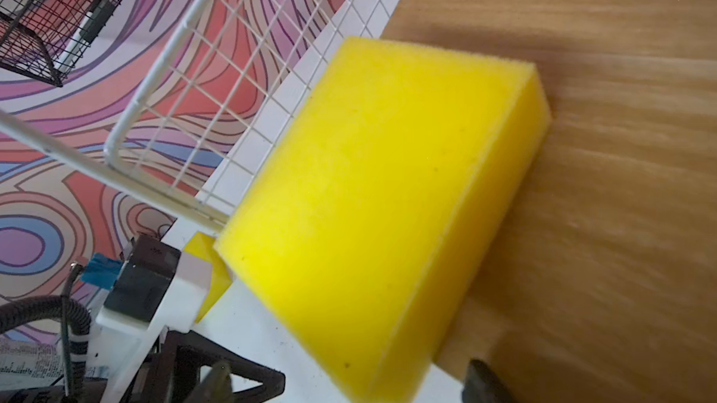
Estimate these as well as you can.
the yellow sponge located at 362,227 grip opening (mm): 71
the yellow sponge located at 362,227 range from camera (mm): 103
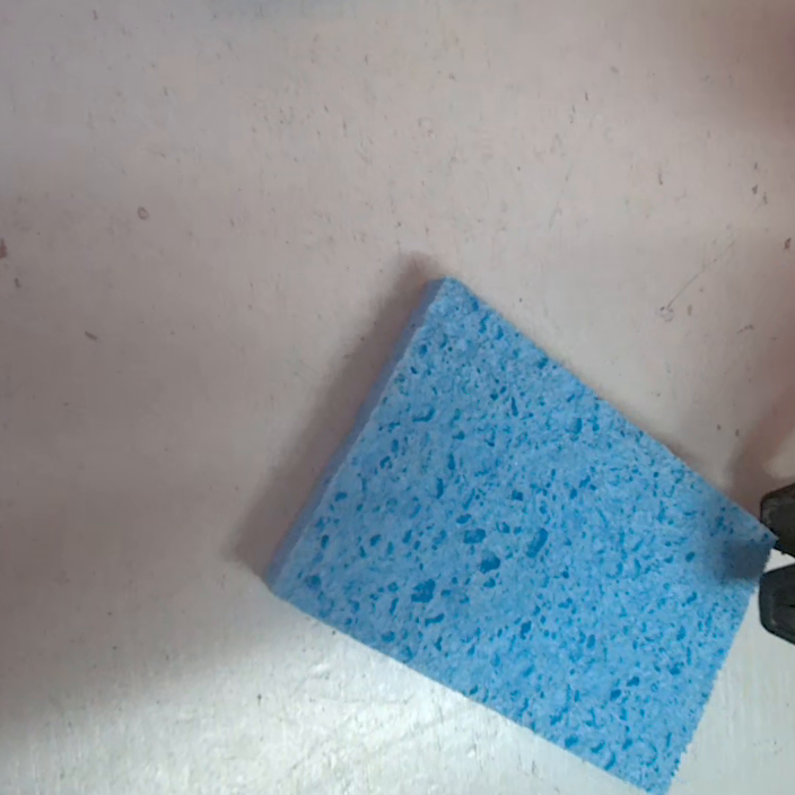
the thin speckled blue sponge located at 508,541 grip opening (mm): 75
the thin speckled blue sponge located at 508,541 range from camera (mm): 181
